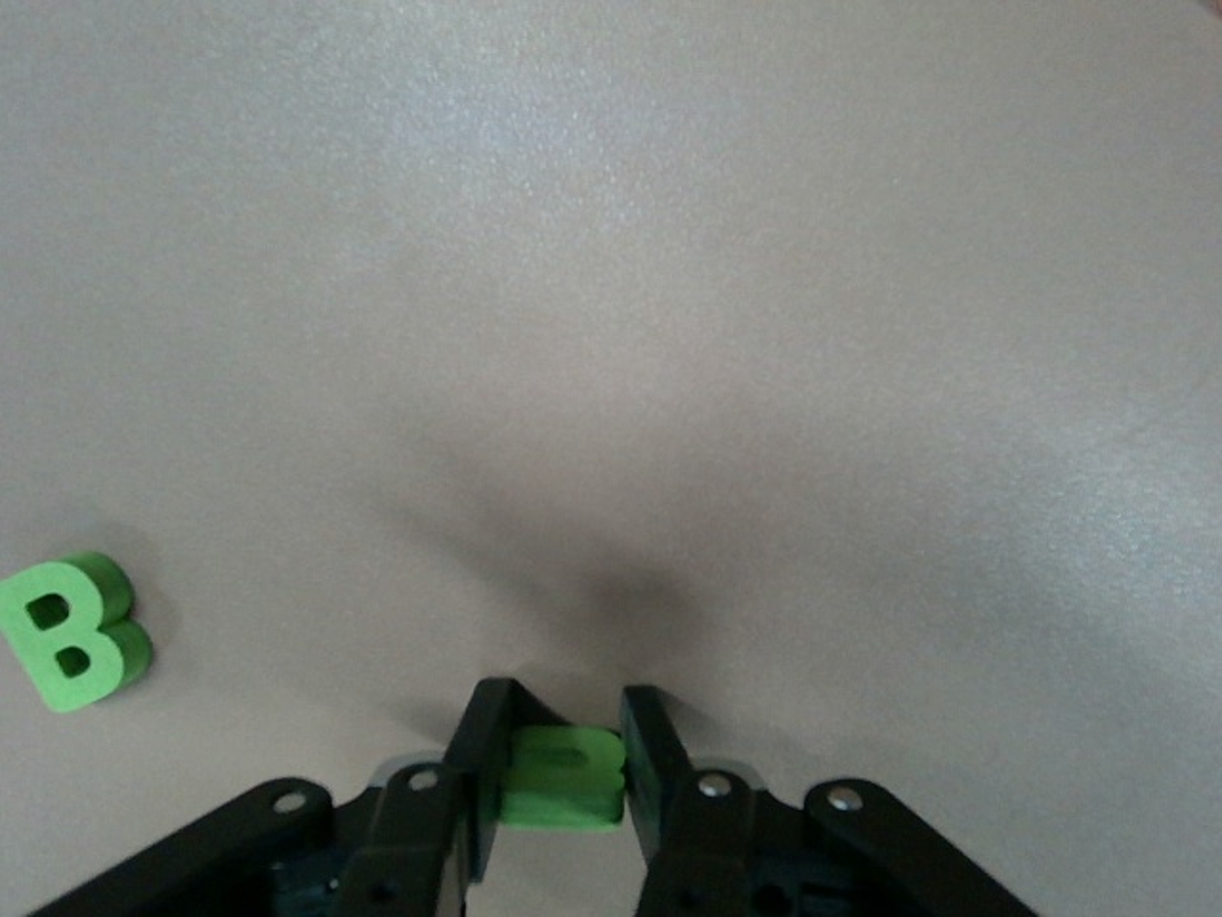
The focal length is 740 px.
| the green letter est. width | 2.3cm |
| range to the green letter | 13.9cm |
